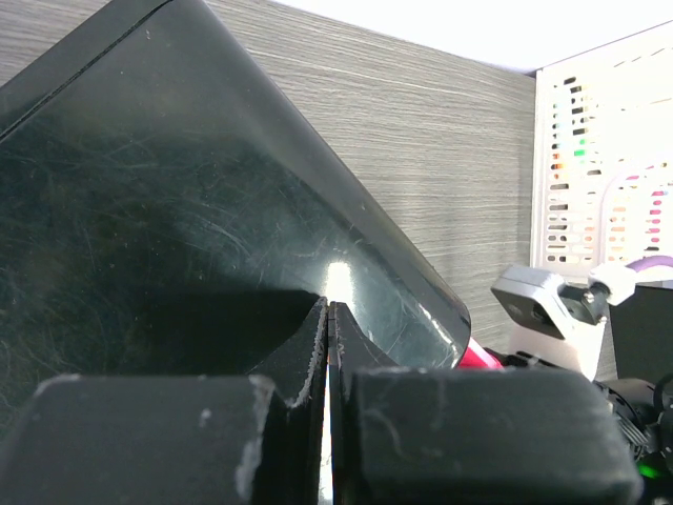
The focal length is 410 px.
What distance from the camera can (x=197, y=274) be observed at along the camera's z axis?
5.94 inches

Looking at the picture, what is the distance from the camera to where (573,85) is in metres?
0.468

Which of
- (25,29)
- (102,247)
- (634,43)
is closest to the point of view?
(102,247)

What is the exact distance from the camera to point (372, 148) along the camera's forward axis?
1.223 ft

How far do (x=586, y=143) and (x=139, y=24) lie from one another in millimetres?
485

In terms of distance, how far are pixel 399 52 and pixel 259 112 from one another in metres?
0.277

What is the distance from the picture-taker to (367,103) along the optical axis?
1.203 feet

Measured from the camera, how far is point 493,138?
17.95 inches

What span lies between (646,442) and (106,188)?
12.90 inches

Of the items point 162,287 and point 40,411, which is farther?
point 162,287

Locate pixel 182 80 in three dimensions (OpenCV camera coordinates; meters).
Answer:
(-0.054, -0.061, 0.143)

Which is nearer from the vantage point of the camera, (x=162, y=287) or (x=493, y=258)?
(x=162, y=287)

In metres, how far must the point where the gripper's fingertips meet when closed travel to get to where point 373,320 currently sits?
0.035

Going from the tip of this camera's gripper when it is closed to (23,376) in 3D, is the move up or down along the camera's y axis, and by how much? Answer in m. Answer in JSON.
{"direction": "down", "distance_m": 0.020}

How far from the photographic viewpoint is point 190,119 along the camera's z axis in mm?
146

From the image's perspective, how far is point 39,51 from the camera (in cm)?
24.4

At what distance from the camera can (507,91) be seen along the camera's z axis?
1.518 ft

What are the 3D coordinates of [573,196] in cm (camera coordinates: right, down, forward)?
(27.7, -6.9, 48.1)

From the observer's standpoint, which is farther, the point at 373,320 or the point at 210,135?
the point at 373,320

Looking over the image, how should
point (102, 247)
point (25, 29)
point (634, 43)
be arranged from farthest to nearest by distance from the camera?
point (634, 43) > point (25, 29) > point (102, 247)

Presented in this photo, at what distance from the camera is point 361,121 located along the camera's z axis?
1.197 feet

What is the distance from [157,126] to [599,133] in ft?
1.591

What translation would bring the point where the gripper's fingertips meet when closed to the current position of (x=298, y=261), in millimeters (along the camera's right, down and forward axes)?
(-12, -16, 15)

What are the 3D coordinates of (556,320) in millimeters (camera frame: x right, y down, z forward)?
(138, 41, 258)

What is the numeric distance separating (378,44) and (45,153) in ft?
1.036

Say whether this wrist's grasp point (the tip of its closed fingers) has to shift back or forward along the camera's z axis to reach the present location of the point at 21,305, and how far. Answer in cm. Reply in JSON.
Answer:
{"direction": "back", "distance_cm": 2.3}

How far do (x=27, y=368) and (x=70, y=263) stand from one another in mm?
35
